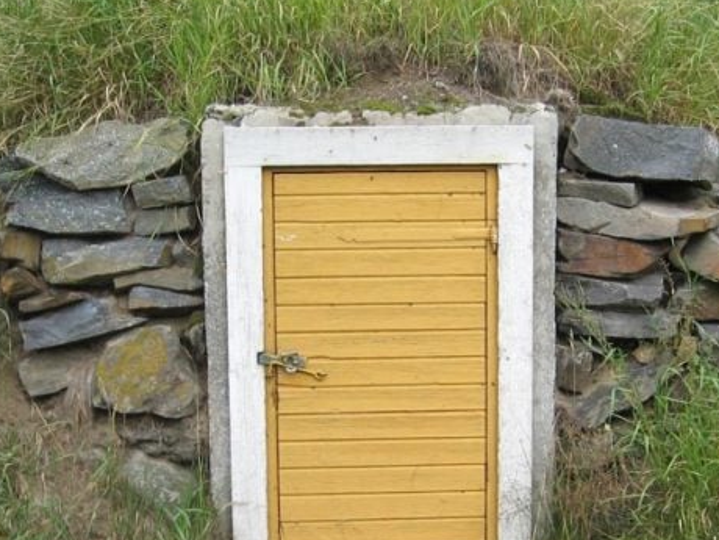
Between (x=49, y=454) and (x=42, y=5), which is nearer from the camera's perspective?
(x=49, y=454)

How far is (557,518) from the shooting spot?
5.32 metres

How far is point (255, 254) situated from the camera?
17.6ft

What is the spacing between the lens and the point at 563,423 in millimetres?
5481

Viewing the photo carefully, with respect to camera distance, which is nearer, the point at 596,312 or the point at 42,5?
the point at 596,312

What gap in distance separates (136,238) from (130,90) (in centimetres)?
87

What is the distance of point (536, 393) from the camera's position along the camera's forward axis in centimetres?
546

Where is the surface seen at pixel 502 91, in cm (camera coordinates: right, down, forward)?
(62, -77, 604)

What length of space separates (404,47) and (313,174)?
100 cm

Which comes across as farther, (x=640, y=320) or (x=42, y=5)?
(x=42, y=5)

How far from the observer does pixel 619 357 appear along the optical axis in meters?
5.50

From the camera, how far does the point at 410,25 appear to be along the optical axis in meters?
6.15

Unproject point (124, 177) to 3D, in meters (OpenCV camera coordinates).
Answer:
(-0.94, -0.37, 5.63)

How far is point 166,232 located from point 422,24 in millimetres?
1504

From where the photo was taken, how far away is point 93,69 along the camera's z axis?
20.5 ft

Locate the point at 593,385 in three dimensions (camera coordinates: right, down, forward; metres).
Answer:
(0.95, 0.47, 5.54)

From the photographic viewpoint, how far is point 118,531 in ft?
16.9

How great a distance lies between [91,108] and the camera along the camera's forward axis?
6155mm

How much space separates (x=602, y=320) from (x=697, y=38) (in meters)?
1.80

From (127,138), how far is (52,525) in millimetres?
1670

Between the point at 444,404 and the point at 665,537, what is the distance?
1.00 meters
